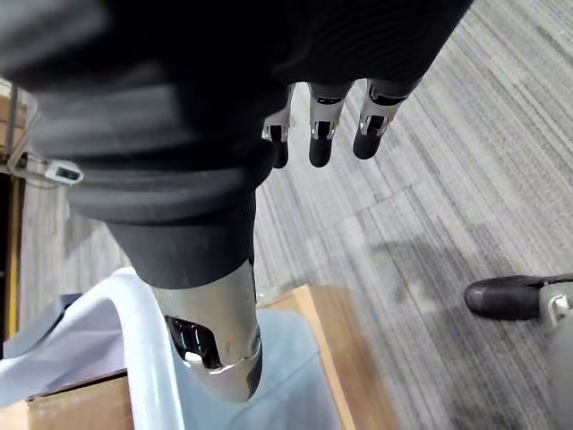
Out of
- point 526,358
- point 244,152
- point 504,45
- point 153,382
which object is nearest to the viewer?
point 244,152

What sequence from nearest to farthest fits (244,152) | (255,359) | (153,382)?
(244,152) → (255,359) → (153,382)

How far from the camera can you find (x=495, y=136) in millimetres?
537

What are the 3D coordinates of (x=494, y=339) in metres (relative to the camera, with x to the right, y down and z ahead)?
(0.373, 0.202, 0.472)

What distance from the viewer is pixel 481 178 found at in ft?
1.75

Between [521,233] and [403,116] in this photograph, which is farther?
[403,116]

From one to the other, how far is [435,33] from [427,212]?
574 mm

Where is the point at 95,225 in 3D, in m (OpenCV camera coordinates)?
(-0.852, 0.011, 1.265)

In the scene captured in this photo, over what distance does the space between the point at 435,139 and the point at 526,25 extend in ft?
0.94

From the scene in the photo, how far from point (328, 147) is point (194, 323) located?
142mm

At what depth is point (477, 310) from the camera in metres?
0.48

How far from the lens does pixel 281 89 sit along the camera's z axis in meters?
0.06

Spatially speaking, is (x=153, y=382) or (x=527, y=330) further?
(x=527, y=330)

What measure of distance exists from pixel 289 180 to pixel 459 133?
0.40m

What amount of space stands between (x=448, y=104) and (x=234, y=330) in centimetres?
70.1

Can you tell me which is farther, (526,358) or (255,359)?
(526,358)

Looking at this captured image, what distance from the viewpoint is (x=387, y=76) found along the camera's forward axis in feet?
0.24

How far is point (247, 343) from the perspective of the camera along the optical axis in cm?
7.9

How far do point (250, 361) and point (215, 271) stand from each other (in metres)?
0.04

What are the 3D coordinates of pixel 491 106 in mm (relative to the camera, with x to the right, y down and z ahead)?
(428, -235, 552)

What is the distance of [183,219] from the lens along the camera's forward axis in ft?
0.19

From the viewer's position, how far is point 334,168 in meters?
0.69

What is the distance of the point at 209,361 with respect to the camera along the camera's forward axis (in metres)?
0.07
